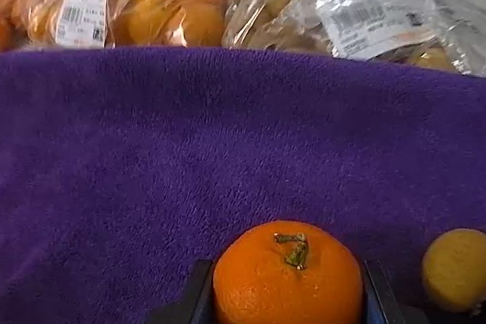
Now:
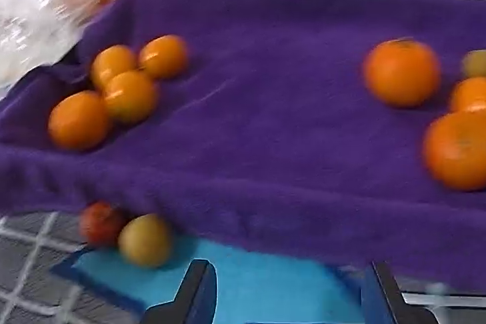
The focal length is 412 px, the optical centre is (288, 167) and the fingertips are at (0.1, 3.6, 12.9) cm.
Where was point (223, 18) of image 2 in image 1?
[60, 108]
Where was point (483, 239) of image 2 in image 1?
out of view
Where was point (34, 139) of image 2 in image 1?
out of view
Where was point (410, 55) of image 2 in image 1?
[293, 286]
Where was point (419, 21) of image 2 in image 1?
[359, 121]
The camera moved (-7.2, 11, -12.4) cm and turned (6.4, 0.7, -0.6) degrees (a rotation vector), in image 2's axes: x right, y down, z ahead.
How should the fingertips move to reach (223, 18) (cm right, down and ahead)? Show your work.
Same point in image 1: (60, 108)
Lens distortion: too large to triangulate
Depth by eye: about 32.0 cm
Right of the camera: about -5.4 cm
Down from the camera: about -12.2 cm
From the fingertips = (right, down, depth) - fingertips = (-5.4, -12.2, 32.0) - (0.1, 3.6, 12.9) = (-5.5, -15.8, 19.1) cm
Between the fingers? no
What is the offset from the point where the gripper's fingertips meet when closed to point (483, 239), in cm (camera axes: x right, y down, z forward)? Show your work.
Same point in image 1: out of view, so can't triangulate
Depth by eye: about 14.9 cm
Right of the camera: about 7.8 cm
Down from the camera: about 2.9 cm
From the fingertips = (right, down, depth) - fingertips = (7.8, 2.9, 14.9) - (0.1, 3.6, 12.9) = (7.7, -0.7, 2.0) cm
Between the fingers? no
